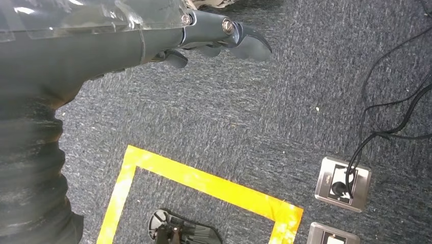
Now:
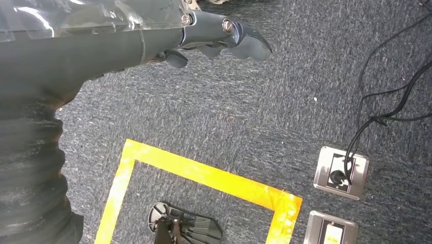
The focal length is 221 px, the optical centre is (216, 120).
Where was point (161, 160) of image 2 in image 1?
[162, 167]
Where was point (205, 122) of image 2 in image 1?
[206, 130]
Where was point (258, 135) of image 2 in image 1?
[259, 144]
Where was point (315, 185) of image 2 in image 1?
[316, 196]
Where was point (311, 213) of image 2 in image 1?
[312, 224]
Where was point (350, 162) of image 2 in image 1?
[352, 174]
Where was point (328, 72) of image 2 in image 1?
[331, 82]
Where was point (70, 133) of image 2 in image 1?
[72, 138]
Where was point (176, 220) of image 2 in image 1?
[175, 228]
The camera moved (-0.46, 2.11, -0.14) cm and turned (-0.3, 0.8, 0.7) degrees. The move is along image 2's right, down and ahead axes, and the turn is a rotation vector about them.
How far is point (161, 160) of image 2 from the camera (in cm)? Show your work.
Same point in image 1: (162, 167)
Lens distortion: small
Without the rotation = (162, 167) rotated by (0.3, -0.8, -0.7) degrees = (159, 167)
Parallax in y = 167 − 160 = 7 px, too small to triangulate
Depth by eye ≈ 72.2 cm
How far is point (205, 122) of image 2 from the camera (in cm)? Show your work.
Same point in image 1: (206, 130)
Lens distortion: small
Without the rotation = (206, 130) rotated by (0.3, -0.8, -0.7) degrees = (203, 129)
Parallax in y = 129 − 122 = 7 px, too small to triangulate
Depth by eye ≈ 69.7 cm
